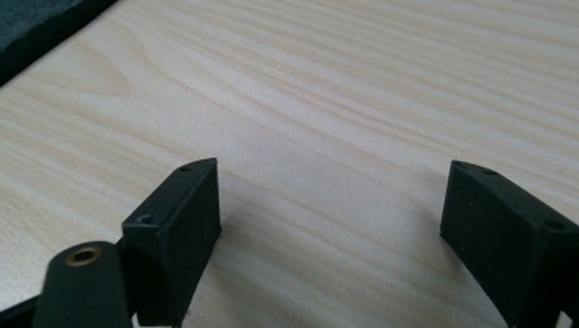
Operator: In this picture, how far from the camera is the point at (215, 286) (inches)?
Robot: 3.9 inches
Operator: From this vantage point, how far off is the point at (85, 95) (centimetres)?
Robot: 13.3 centimetres
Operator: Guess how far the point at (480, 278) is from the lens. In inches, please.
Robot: 2.9 inches
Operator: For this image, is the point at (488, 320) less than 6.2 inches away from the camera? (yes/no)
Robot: Yes
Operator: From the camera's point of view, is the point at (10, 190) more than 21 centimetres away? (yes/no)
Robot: No
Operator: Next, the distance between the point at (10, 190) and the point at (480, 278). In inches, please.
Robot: 5.5 inches
